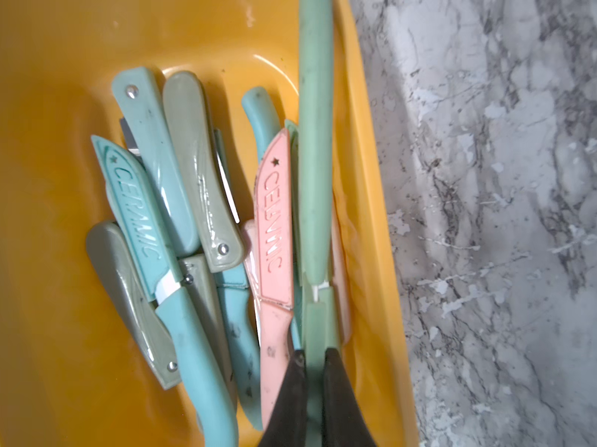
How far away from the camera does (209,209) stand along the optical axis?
0.438ft

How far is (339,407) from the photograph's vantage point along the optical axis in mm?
67

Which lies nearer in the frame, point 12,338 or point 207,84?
point 12,338

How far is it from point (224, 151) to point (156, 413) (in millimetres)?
154

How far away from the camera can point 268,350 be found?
0.444ft

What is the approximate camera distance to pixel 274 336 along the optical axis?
0.436ft

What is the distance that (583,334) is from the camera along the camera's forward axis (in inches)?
6.34

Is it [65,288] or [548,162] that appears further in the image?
[548,162]

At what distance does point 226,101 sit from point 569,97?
0.676ft

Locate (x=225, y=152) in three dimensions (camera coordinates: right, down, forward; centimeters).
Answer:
(-4.1, -3.7, 14.3)

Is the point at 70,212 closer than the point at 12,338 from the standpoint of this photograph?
No

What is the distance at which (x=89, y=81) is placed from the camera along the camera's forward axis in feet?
0.44

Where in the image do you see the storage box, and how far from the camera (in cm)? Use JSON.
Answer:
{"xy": [26, 193], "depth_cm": 11.9}

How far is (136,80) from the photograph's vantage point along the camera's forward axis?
133 mm

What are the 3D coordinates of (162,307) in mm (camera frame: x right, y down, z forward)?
(-70, 40, 133)

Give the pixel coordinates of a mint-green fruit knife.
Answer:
(314,173)

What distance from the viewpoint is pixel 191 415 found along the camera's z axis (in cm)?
16.4

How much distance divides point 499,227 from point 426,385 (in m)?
0.11

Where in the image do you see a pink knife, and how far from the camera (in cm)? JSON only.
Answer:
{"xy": [274, 240], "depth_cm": 12.6}

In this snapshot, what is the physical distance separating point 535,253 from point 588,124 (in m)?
0.08
